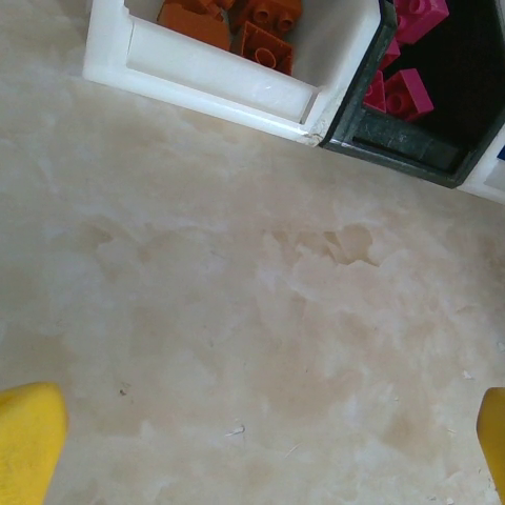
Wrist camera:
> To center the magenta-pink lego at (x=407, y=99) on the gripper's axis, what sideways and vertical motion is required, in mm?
right 91 mm, up 45 mm
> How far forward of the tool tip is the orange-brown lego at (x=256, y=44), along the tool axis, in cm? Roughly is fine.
19 cm
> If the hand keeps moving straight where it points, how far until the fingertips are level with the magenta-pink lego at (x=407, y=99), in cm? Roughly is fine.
23 cm
